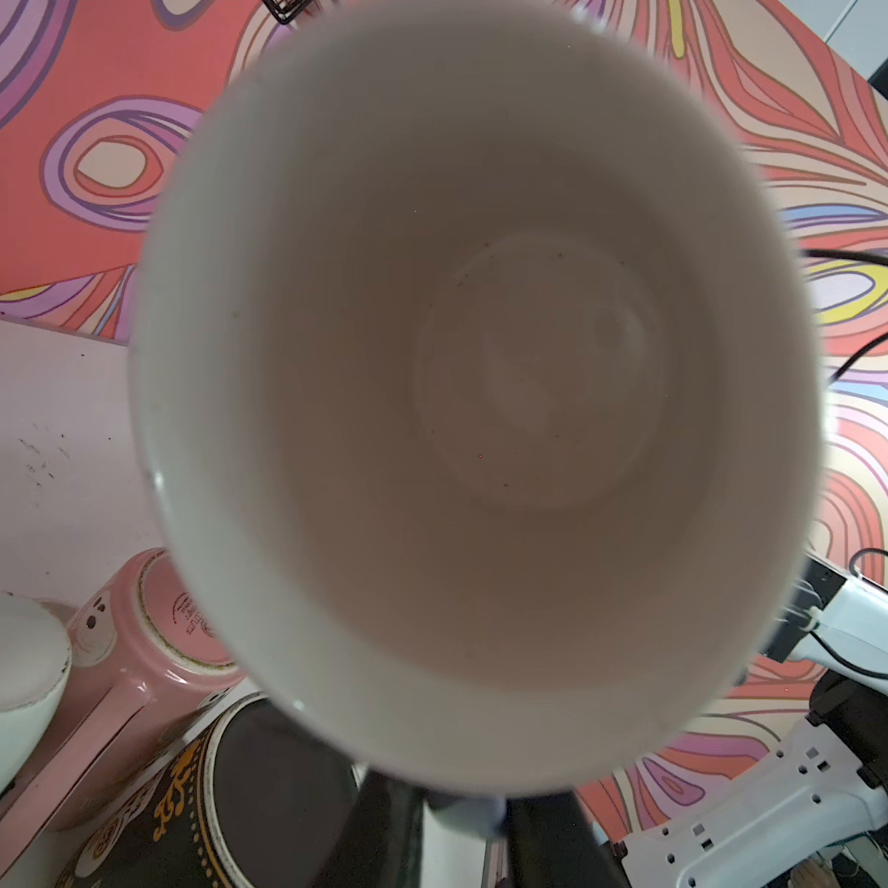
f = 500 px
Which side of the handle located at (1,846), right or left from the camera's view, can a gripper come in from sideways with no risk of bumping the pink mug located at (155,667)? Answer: left
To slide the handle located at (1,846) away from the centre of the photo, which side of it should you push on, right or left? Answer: right
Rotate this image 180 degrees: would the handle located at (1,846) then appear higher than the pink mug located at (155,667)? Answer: yes
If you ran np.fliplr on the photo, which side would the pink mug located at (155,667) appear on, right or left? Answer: right
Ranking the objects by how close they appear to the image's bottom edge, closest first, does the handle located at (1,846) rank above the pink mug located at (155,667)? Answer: yes
